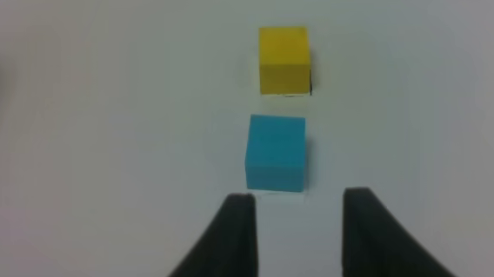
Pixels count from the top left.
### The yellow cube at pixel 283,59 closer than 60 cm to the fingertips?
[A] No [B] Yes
B

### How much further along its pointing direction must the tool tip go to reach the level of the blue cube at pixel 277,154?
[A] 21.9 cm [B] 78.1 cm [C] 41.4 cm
A

